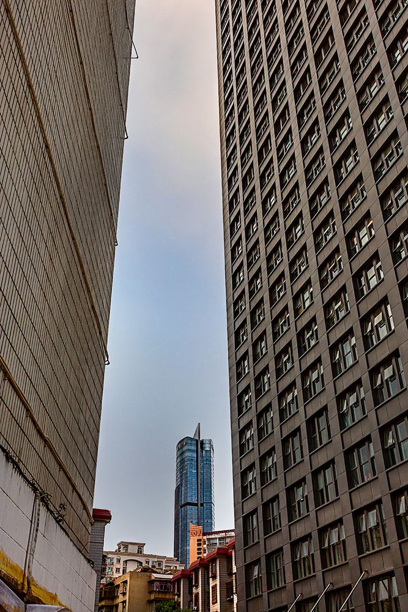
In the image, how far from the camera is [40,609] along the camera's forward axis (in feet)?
77.6

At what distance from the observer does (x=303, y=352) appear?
46906mm

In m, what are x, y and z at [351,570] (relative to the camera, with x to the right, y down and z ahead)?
(8.12, 14.55, 35.19)

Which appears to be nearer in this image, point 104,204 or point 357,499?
point 357,499

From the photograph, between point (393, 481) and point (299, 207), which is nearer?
point (393, 481)

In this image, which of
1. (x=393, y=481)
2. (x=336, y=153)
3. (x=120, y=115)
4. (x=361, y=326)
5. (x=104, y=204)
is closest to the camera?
(x=393, y=481)

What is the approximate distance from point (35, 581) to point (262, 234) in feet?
128

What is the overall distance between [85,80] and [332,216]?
20.6 metres

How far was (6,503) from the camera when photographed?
74.6ft

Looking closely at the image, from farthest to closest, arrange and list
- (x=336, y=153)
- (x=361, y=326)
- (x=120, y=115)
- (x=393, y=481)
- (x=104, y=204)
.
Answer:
1. (x=120, y=115)
2. (x=104, y=204)
3. (x=336, y=153)
4. (x=361, y=326)
5. (x=393, y=481)

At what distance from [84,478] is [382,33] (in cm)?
3730

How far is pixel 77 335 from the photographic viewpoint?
42.9 m

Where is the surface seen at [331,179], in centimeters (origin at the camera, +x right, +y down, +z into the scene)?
(922, -916, 4628)

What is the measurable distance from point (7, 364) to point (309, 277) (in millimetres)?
26700

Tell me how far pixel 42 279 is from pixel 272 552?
27.0 meters

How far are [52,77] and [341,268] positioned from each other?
21791 mm

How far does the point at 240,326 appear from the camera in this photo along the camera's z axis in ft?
201

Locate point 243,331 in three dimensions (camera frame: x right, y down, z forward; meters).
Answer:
(3.72, 2.41, 60.72)

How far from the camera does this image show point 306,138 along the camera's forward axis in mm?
52438

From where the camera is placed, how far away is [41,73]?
34.0m

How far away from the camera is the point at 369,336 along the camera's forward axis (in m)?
37.9

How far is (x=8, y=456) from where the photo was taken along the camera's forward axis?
23.4 meters

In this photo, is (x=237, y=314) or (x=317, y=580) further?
(x=237, y=314)
